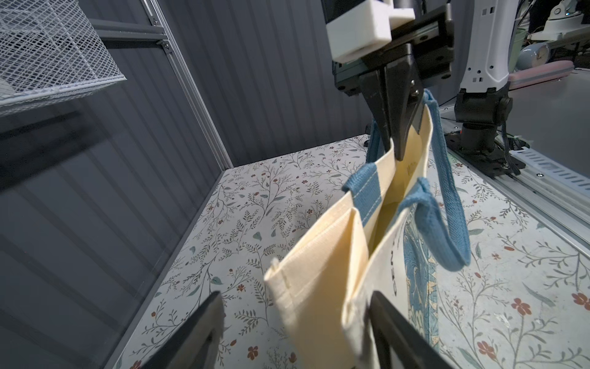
Question: Estimate the camera's range to the surface at [261, 122]. No need to be exact. Tell me briefly.
Answer: About 803 mm from the camera.

Question: Which one is deeper in the image, the surface at [487, 325] or the surface at [59, 194]? Answer in a sentence.
Answer: The surface at [59, 194] is further.

Question: Need depth of the surface at [441, 73] from the camera. No need to be exact. Tell me briefly.
Answer: Roughly 182 mm from the viewpoint.

Question: I'm trying to tell which is farther from the camera, the surface at [530, 240] or the surface at [538, 174]. Answer in a sentence.
Answer: The more distant is the surface at [538, 174].

Question: Find the distance between the surface at [252, 202] and the camera. No need to be exact. Answer in a sentence.
Answer: It's roughly 597 mm from the lens.

